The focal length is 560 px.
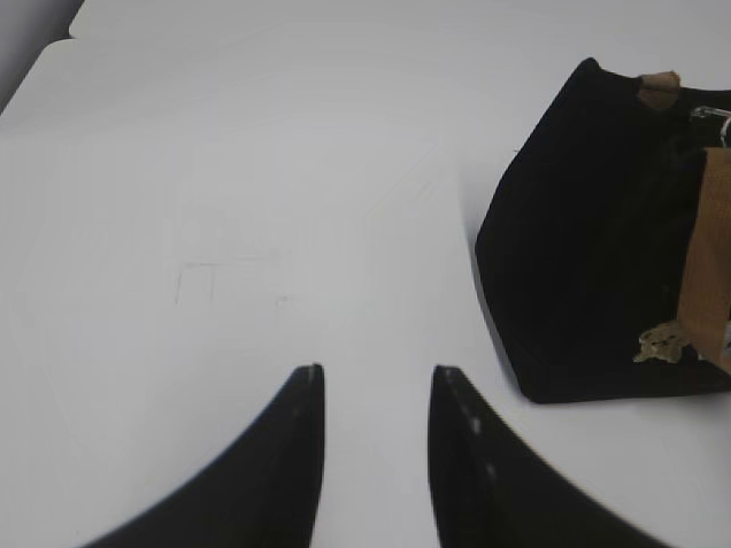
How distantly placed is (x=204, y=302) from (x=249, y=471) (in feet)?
1.257

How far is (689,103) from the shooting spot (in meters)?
0.270

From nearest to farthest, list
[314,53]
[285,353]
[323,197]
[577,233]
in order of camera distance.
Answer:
[577,233] < [285,353] < [323,197] < [314,53]

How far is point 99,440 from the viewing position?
1.216 ft

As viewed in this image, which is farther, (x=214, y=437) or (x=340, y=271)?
(x=340, y=271)

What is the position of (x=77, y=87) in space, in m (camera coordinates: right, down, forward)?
(-0.316, -0.205, 0.621)

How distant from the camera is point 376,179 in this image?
545 mm

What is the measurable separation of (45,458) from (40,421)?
0.092 ft

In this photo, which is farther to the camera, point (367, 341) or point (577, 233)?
point (367, 341)

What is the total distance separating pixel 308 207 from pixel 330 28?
0.327 m

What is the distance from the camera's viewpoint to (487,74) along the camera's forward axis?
0.662 metres

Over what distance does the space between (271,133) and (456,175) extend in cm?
19.6

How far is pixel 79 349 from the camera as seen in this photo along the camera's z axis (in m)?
0.413

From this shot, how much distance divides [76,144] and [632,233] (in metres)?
0.508

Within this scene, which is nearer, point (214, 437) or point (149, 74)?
point (214, 437)

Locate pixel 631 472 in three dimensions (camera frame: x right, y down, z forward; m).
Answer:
(0.171, 0.128, 0.369)

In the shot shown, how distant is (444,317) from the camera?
0.444 meters

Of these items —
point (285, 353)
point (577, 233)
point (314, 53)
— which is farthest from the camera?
point (314, 53)

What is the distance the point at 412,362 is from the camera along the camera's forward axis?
417mm

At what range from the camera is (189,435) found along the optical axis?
0.377 meters

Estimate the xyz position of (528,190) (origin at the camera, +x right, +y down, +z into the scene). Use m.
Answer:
(0.105, -0.054, 0.363)

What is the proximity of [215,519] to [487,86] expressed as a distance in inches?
25.52

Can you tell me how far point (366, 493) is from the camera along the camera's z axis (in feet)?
1.165
